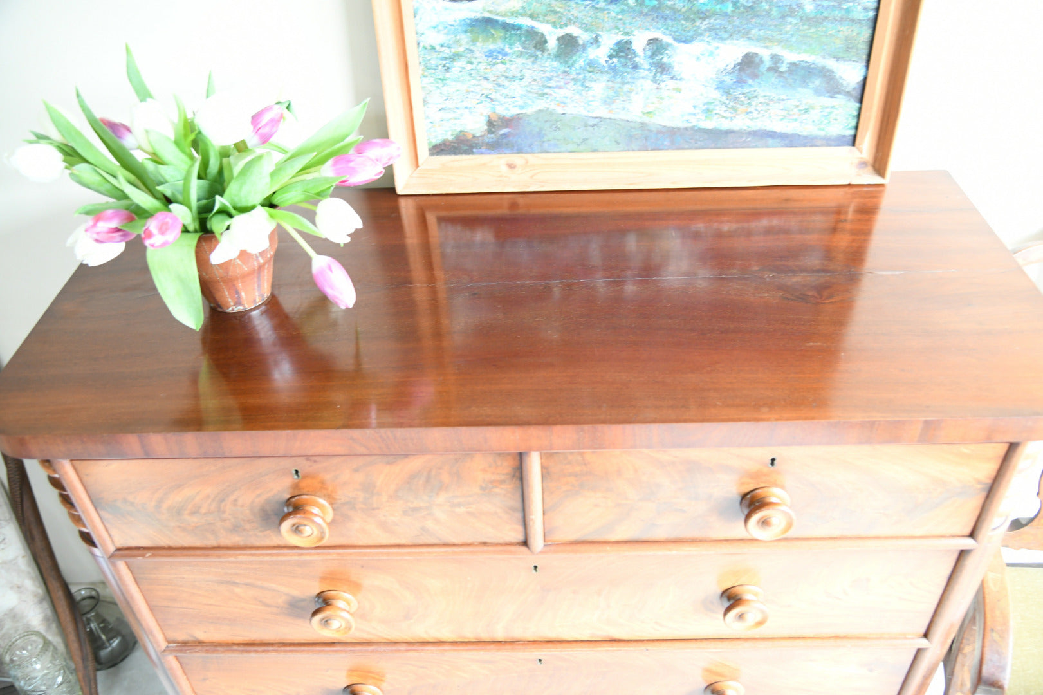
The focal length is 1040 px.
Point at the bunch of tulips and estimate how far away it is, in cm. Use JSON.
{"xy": [206, 185], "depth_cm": 118.8}
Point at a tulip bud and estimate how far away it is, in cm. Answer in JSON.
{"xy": [352, 169], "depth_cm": 120.2}
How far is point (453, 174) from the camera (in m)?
1.486
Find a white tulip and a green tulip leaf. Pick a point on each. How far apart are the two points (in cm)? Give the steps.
White tulip: pixel (243, 236), depth ≈ 113.9 cm
Green tulip leaf: pixel (117, 148), depth ≈ 118.1 cm
Difference in the image plane ≈ 18.7 cm
Depth difference = 118.1 - 113.9 = 4.2 cm
Straight-line distance = √(difference in the image plane² + depth difference²) = √(18.7² + 4.2²) = 19.2 cm
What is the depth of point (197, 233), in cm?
119.1
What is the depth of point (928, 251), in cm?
132.8
